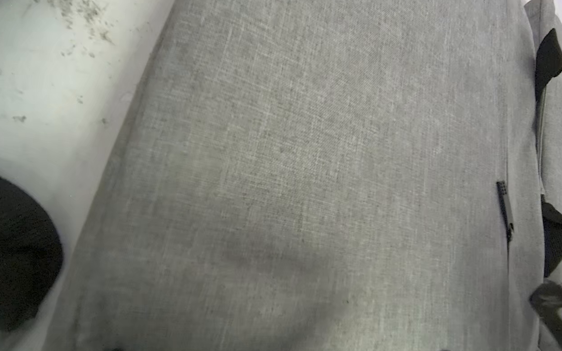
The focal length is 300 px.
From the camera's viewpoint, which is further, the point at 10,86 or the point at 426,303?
the point at 426,303

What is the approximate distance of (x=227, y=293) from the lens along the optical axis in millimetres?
105

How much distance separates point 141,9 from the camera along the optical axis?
0.131m

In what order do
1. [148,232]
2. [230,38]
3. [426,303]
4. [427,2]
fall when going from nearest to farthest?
[148,232]
[230,38]
[426,303]
[427,2]

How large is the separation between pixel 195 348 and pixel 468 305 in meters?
0.151

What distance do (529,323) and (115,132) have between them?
0.276m

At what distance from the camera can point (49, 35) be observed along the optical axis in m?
0.114

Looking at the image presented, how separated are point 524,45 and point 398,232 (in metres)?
0.268

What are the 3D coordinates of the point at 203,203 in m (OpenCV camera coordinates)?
(-0.027, 0.010, 0.106)

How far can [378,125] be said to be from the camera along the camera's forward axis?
0.148 m

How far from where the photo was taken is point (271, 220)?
0.115 m

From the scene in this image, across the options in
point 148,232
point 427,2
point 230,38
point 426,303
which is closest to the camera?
point 148,232

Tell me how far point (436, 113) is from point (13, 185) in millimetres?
195

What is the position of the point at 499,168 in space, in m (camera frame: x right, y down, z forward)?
(0.157, -0.004, 0.213)

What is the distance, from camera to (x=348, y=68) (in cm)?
14.5

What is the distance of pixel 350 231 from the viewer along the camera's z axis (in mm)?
129

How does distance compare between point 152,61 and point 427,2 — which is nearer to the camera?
point 152,61

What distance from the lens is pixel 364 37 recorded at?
155 millimetres

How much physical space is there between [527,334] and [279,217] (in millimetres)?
209

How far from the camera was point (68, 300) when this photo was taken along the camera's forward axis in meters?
0.087

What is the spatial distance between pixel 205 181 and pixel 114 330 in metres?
0.051

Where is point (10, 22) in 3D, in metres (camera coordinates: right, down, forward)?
(-0.093, -0.049, 0.109)

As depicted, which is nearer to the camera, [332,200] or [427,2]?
[332,200]
